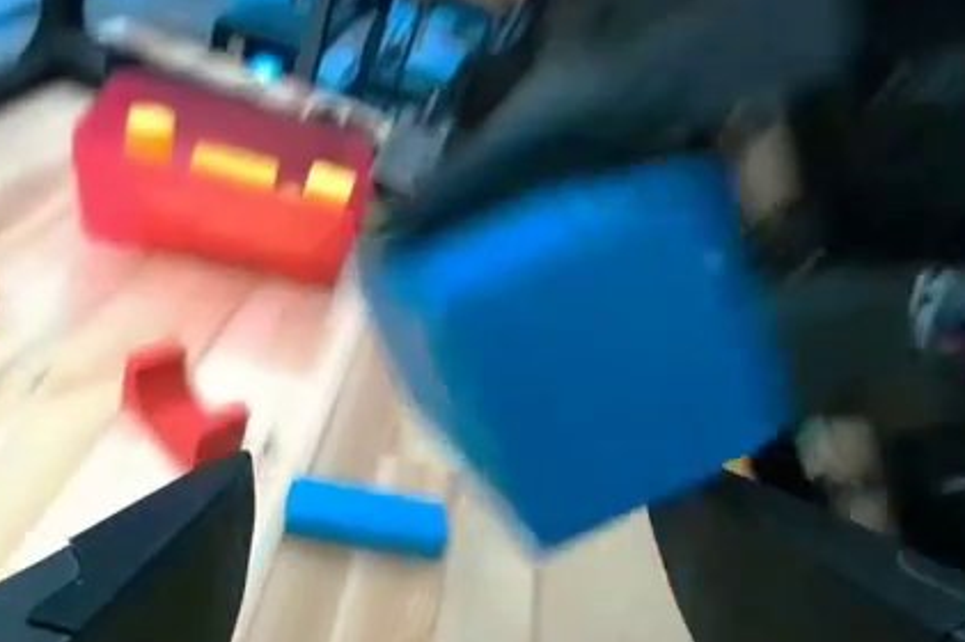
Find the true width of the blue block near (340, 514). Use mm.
27 millimeters

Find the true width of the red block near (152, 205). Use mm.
178 millimeters

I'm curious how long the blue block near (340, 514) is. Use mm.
75 millimeters

